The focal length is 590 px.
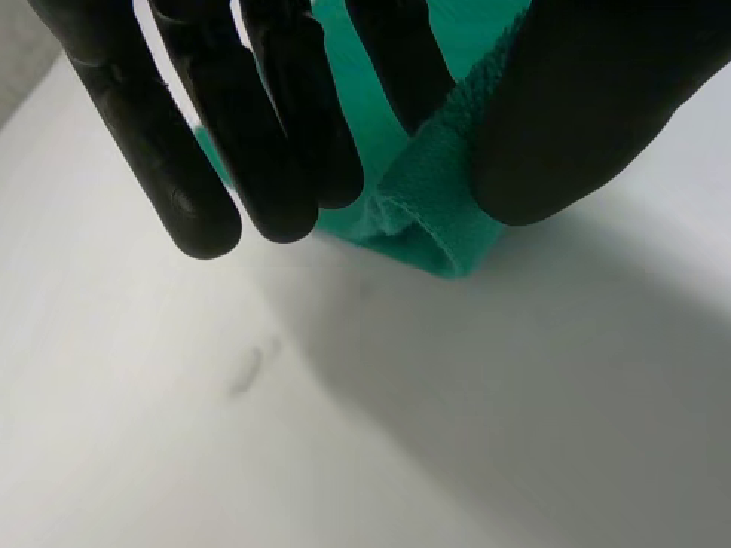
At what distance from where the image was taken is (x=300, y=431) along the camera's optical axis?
18.4cm

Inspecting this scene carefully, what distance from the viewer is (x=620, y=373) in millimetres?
137

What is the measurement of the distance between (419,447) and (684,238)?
86mm

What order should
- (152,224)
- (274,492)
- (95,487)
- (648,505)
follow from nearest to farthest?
(648,505)
(274,492)
(95,487)
(152,224)

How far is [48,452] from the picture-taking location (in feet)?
0.87

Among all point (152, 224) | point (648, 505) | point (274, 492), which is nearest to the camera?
point (648, 505)

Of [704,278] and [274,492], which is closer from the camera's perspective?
[704,278]

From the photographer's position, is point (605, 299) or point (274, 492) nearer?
point (605, 299)

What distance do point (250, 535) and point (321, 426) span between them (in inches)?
1.51

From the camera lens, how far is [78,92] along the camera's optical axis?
1.656 feet

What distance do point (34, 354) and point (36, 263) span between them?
3.37 inches

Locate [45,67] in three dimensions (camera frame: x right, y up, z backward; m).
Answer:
(-0.350, 0.226, -0.620)

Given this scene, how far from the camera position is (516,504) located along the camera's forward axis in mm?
138

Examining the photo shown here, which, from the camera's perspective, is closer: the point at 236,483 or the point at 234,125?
the point at 234,125

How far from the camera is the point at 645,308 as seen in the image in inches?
5.54

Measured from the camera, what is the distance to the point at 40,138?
1.664 ft

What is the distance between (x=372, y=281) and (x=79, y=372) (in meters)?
0.17

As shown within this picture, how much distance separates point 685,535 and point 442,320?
78 mm

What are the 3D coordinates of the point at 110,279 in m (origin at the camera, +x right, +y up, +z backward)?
(-0.133, -0.003, -0.303)

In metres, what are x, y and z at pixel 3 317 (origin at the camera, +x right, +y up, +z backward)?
(-0.230, -0.027, -0.368)

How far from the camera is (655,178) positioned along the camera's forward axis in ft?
0.50

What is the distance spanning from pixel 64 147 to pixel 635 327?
0.45 metres

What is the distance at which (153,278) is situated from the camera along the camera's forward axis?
276 millimetres
